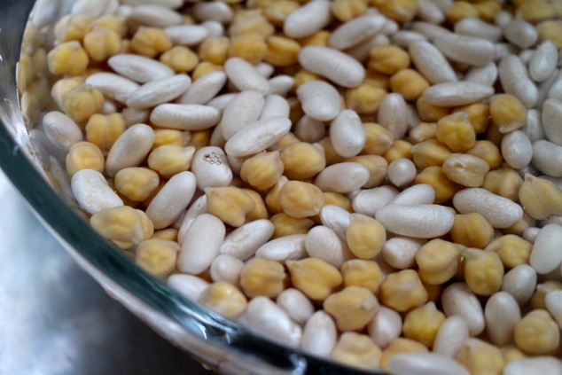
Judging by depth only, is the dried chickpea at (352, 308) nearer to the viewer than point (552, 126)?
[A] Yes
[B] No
[A]

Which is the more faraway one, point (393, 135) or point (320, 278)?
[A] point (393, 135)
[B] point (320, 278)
[A]

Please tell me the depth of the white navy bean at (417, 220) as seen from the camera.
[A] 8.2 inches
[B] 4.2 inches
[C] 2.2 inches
[A]

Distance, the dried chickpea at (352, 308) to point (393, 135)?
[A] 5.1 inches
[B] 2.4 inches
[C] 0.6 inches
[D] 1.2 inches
[B]

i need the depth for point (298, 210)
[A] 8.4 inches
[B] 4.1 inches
[A]

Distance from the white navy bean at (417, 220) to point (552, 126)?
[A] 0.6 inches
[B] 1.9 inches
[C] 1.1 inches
[B]

